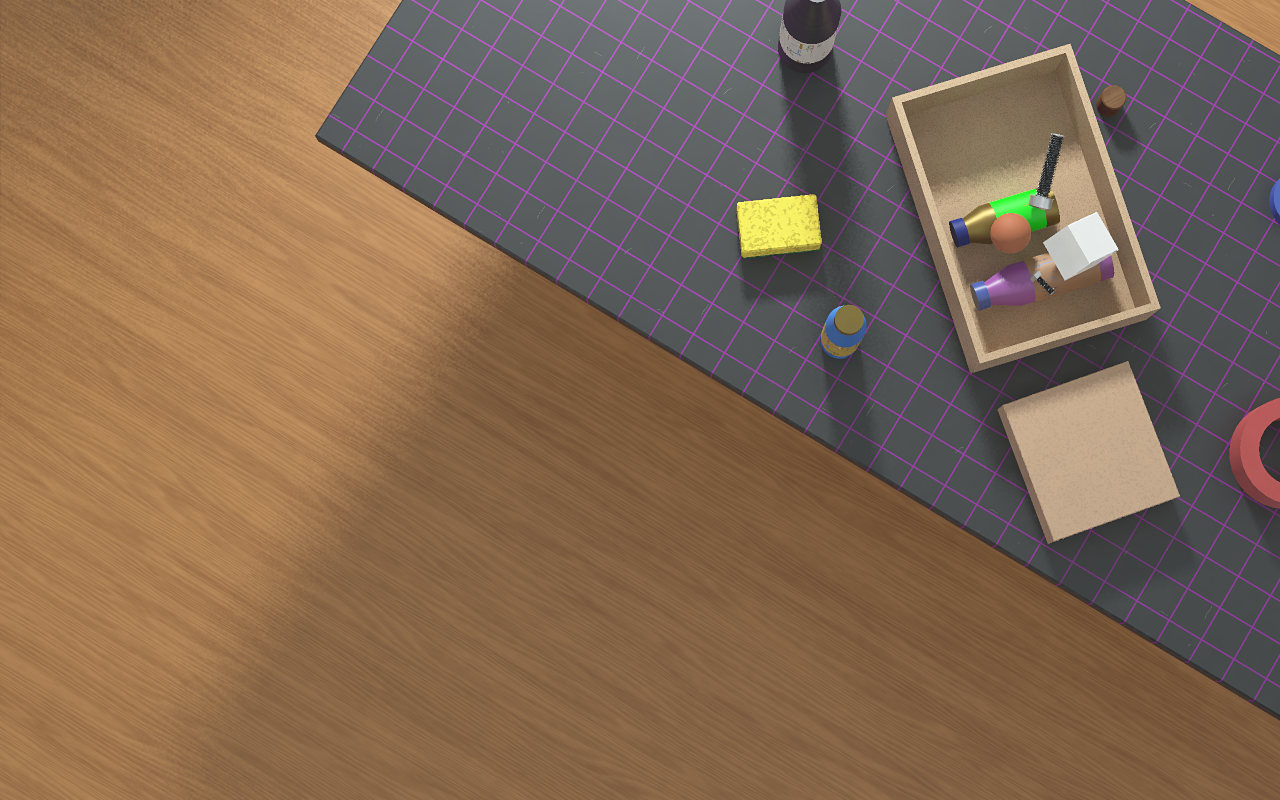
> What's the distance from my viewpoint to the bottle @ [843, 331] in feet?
7.9 feet
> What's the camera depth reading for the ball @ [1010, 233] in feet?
8.1 feet
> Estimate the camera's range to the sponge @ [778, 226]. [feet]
8.3 feet
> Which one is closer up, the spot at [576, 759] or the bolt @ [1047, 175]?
the bolt @ [1047, 175]
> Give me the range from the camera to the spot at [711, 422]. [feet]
10.3 feet
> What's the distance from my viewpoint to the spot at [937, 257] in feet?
8.3 feet
